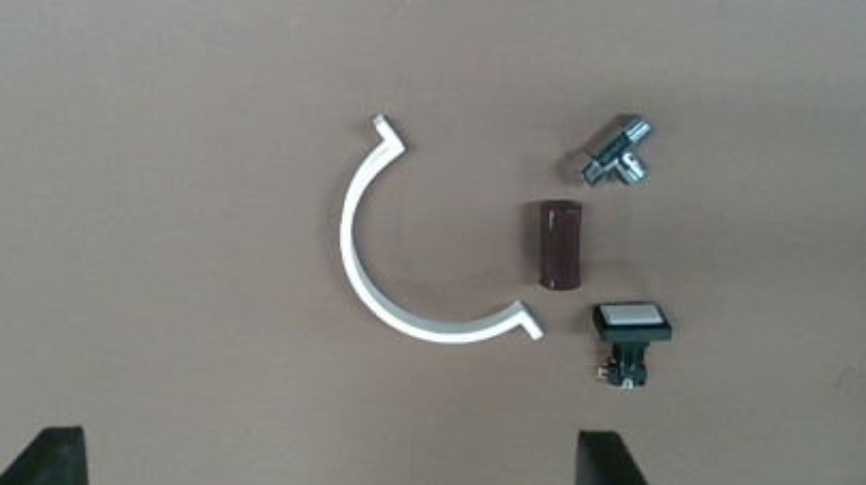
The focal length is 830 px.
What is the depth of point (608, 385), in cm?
64.0
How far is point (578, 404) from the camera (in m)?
0.64
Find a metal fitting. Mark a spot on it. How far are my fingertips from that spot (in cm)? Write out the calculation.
Where the fingertips would meet: pixel (331, 478), depth ~ 16.4 cm
Metal fitting: pixel (612, 157), depth ~ 58.5 cm
Ahead = object depth - fingertip depth = 58.5 - 16.4 = 42.1 cm
Right of the fingertips ~ 17.2 cm
Down from the fingertips ~ -6.8 cm
Total distance = sqrt(ahead**2 + right**2 + down**2) = sqrt(42.1**2 + 17.2**2 + (-6.8)**2) = 46.0 cm
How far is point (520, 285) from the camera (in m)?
0.62
